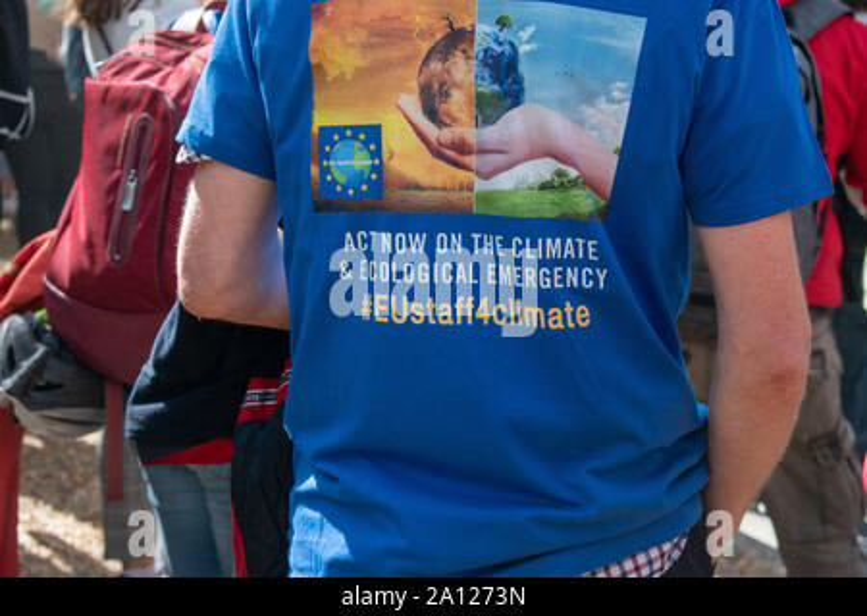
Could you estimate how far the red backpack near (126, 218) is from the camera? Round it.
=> 78 inches
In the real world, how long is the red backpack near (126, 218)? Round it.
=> 24 inches
